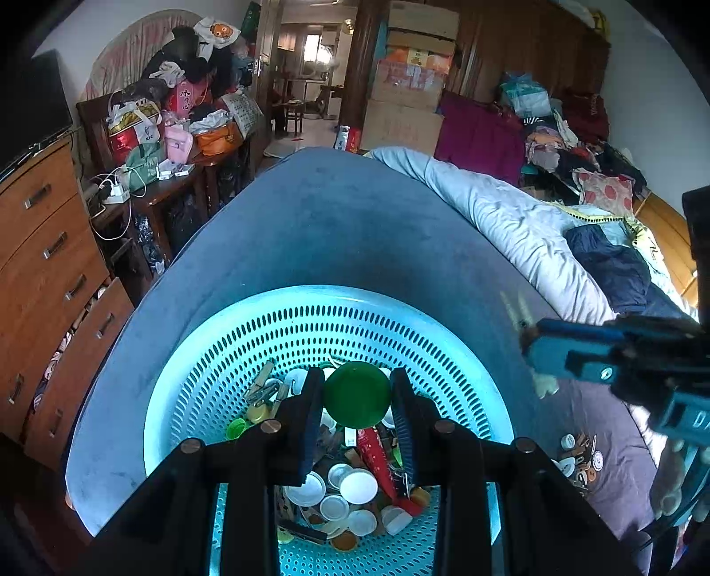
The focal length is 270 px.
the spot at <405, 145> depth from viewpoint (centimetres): 139.3
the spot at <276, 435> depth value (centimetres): 6.9
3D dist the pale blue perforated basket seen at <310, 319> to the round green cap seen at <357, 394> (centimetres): 23.6
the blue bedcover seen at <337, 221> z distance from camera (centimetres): 66.8
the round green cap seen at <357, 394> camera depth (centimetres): 10.0
